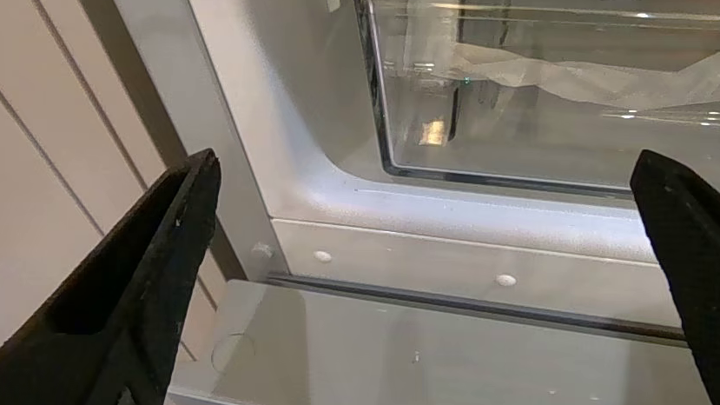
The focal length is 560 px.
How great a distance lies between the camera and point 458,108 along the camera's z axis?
0.247 metres

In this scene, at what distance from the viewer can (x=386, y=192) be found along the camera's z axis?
23.8cm

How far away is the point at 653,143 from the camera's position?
0.226 m

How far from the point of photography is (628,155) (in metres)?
0.227

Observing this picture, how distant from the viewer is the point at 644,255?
0.219m

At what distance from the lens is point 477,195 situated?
0.232 meters

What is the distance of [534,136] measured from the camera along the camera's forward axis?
237mm

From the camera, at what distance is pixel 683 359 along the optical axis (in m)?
0.228

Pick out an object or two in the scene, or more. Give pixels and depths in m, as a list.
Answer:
- fridge drawer (607,130): 0.231 m
